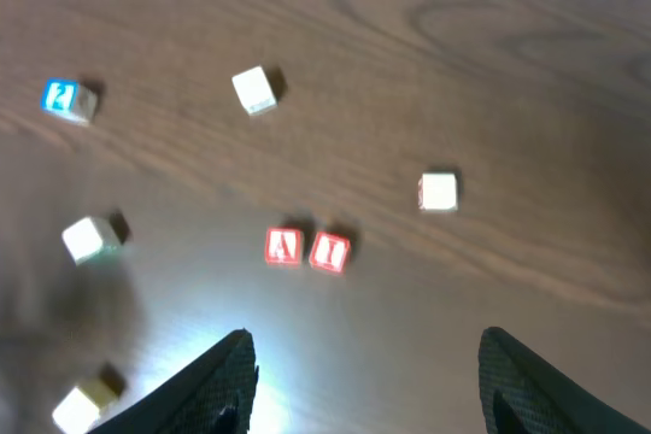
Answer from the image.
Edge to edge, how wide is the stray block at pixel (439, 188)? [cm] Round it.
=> 4 centimetres
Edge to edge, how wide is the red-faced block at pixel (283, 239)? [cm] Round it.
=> 3 centimetres
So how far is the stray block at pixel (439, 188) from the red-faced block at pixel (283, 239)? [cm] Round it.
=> 15 centimetres
